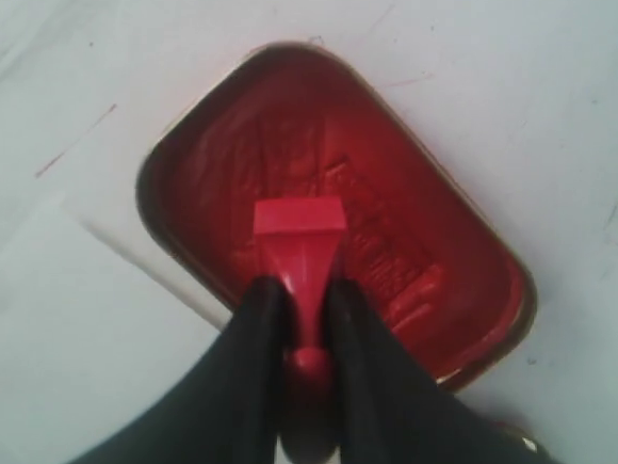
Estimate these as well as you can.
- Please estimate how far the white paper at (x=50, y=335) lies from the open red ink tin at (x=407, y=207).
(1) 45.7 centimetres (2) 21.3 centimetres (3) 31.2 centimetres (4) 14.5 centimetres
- 4
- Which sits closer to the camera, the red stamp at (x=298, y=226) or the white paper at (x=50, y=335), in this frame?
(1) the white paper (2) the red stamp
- 2
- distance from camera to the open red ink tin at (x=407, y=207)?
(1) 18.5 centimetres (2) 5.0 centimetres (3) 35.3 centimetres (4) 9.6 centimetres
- 1
